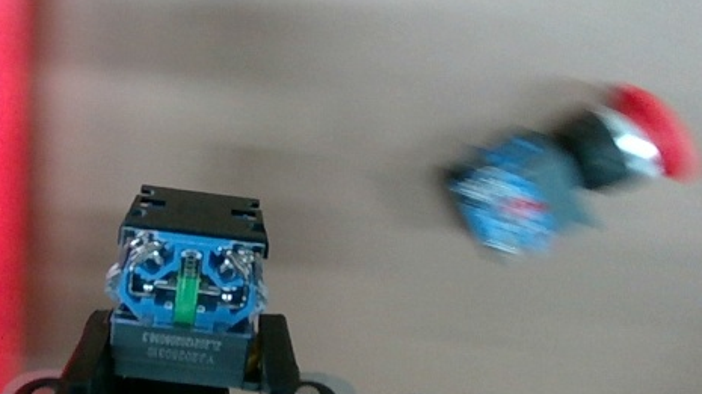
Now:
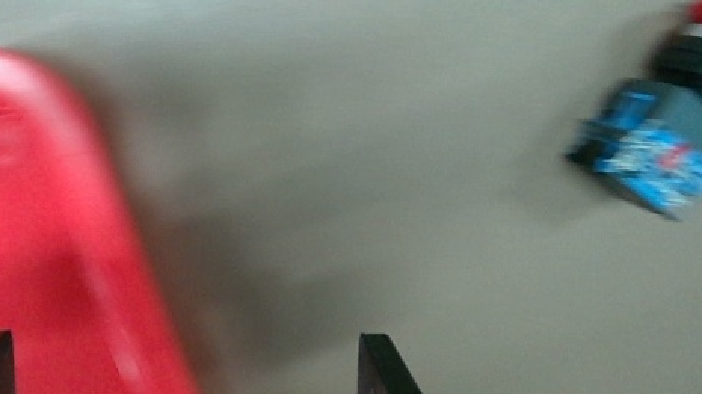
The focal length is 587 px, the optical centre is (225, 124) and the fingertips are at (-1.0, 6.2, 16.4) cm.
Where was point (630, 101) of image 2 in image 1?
[517, 147]
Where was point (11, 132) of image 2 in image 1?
out of view
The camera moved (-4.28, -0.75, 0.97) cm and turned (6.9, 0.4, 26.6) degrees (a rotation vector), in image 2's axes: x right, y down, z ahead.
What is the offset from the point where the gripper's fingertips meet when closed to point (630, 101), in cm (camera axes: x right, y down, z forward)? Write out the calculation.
In image 1: (517, 147)
Lens distortion: small
Corrected for the turn = (517, 147) rotated by (-6.9, -0.4, -26.6) degrees = (507, 83)
Shift in x = 507 - 630 = -123 px
Pixels from centre = 507 - 225 = 282 px
Depth = (focal length * move right - pixels from centre * move ahead) / shift = (587 * (-4.28) - 282 * 0.97) / (-123) = (-2512.36 - 273.54) / (-123) = -2785.9 / (-123) = 22.6 cm
Right of the camera ≈ 15.8 cm
Down from the camera ≈ -0.9 cm
From the fingertips = (right, down, depth) - fingertips = (15.8, -0.9, 22.6) - (-1.0, 6.2, 16.4) = (16.8, -7.1, 6.2) cm
Would the fingertips close on that exact spot? no
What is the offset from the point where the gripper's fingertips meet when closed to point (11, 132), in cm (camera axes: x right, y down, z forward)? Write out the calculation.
In image 1: out of view, so can't triangulate
Estimated depth ≈ 20.5 cm
Right of the camera = (x - centre x) * depth / focal length = (11 - 225) * 20.5 / 587 = -7.5 cm
Down from the camera = (y - centre y) * depth / focal length = (132 - 124) * 20.5 / 587 = 0.3 cm
From the fingertips = (right, down, depth) - fingertips = (-7.5, 0.3, 20.5) - (-1.0, 6.2, 16.4) = (-6.5, -5.9, 4.1) cm
Would the fingertips close on that exact spot? no
